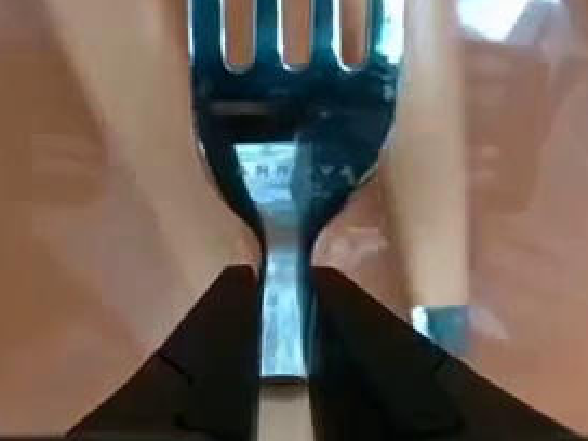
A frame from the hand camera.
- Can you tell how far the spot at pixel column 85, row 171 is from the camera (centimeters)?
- 11.8 cm
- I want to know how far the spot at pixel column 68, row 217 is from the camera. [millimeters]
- 122 mm
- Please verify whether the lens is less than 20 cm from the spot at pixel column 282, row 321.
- Yep
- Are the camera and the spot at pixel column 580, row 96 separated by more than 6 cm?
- Yep
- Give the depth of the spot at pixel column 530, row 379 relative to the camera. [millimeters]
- 142 mm
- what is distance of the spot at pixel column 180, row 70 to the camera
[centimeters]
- 11.2 cm
